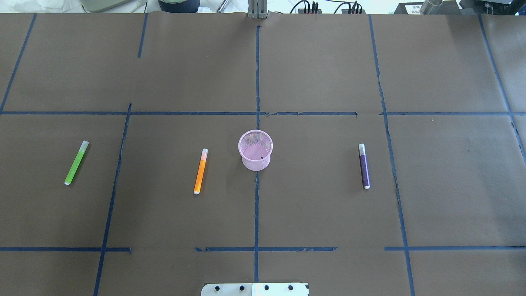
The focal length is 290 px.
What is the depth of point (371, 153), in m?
0.85
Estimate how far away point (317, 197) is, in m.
0.81
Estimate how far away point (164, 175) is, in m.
0.82
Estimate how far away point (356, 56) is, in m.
0.98
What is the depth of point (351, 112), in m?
0.90
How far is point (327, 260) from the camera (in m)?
0.75
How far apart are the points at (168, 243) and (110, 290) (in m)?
0.17
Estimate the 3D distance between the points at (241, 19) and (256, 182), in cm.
59.3
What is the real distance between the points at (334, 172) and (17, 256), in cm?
86.5
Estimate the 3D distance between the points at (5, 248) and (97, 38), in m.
0.69
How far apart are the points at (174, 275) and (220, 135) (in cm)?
39.7
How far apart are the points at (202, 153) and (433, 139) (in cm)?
69.7
